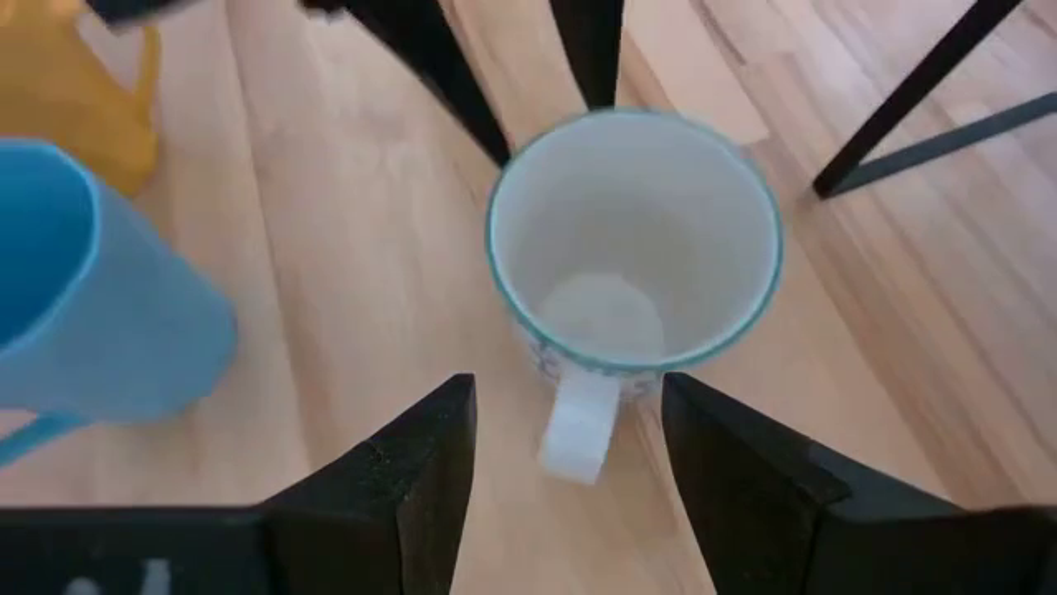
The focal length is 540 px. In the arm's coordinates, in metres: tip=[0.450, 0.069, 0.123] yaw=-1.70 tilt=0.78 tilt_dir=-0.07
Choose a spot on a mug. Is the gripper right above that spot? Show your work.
Mug: at (633, 232)
Where the gripper would land: (571, 428)
Offset right in the image ~ 0.029 m
Offset up in the image ~ 0.086 m
Image right, in the arm's axes = (cos(yaw), sin(yaw)) = (cos(-1.70), sin(-1.70)) = (-0.129, -0.992)
Image up, in the arm's axes = (-sin(yaw), cos(yaw)) = (0.992, -0.129)
Move = offset right * image right + offset up * image up = 0.029 * (-0.129, -0.992) + 0.086 * (0.992, -0.129) = (0.082, -0.040) m
Goal = tip + move = (0.450, 0.069) + (0.082, -0.040) = (0.532, 0.029) m
Distance to move = sqrt(0.082**2 + (-0.040)**2) = 0.091 m
Lined up (within 0.02 m)? 0.091 >= 0.02, so no
